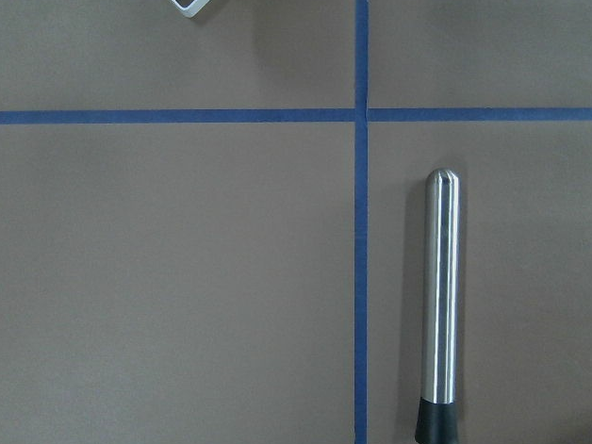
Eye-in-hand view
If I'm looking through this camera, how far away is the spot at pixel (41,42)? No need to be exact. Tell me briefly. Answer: The range from the camera to the spot at pixel (41,42) is 0.33 m.
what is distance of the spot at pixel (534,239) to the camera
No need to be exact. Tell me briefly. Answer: The distance from the camera to the spot at pixel (534,239) is 0.34 m.
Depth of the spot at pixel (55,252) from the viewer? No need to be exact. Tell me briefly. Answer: From the viewpoint of this photo, the spot at pixel (55,252) is 0.34 m away.
